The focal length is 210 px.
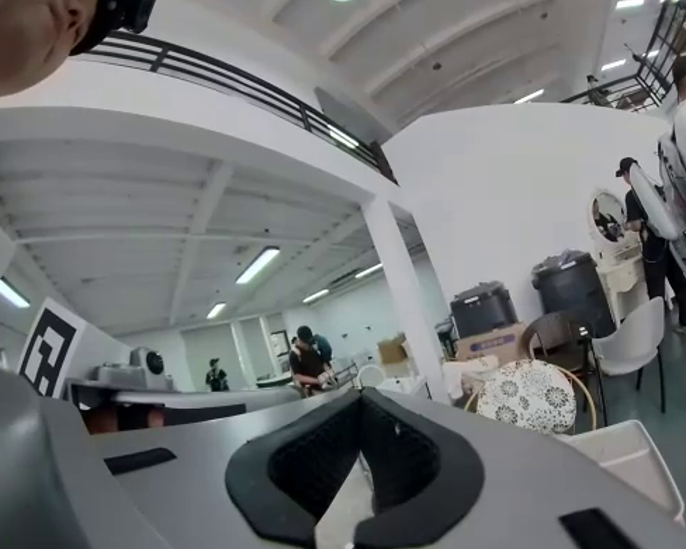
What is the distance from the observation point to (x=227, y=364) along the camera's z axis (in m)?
4.669

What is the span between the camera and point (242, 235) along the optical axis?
2447mm

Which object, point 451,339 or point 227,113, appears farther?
point 451,339

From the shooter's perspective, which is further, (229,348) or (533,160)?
(229,348)

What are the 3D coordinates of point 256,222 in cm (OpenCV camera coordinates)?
(-99.4, -60.1, 234.4)

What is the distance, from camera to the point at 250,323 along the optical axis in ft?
16.690

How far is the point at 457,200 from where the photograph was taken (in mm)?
2411

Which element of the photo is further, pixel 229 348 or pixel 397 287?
pixel 229 348

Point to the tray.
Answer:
(633, 464)

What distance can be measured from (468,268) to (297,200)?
2164 mm

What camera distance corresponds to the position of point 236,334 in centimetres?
478.8

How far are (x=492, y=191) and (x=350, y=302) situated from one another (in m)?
4.065

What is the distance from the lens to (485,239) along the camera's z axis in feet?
7.209

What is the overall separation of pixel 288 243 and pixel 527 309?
3.271 metres

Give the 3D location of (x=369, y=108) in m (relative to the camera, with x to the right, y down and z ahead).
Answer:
(0.506, -3.584, 3.935)

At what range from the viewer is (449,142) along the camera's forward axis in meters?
2.427

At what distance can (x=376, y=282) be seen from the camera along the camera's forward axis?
5.325 metres

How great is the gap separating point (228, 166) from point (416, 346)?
2149 mm
